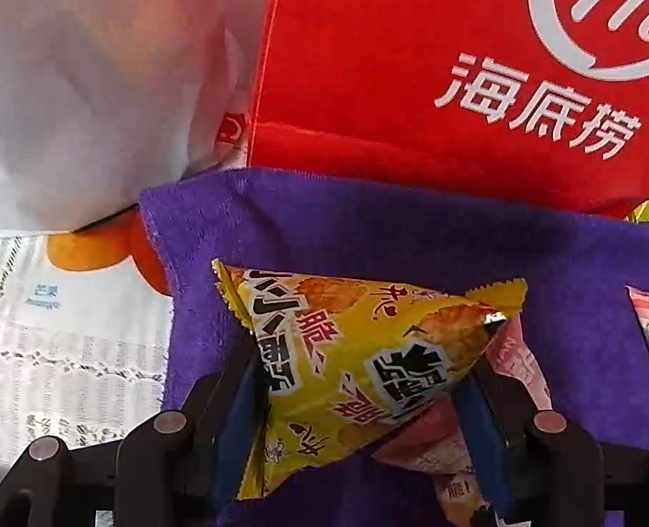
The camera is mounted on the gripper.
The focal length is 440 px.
Give the depth of the surface at [598, 148] relative to the camera. (in cm) Number only. 16.5
the depth at the surface at [432, 127] in cm? Number only. 16.4
Estimate depth: the surface at [244, 416]. (in cm) Number only. 8.7
What's the 3D distance the surface at [629, 480] to the surface at [432, 127] in cm? Number only. 14.2
I need to know which of the surface at [296, 347] and the surface at [545, 333] is farther from the camera. surface at [545, 333]
Who's closer to the camera, the surface at [629, 480] or the surface at [350, 296]? surface at [629, 480]
I'd like to know the distance between the surface at [598, 148] and the surface at [296, 347]. (in cm) Number only. 16.1
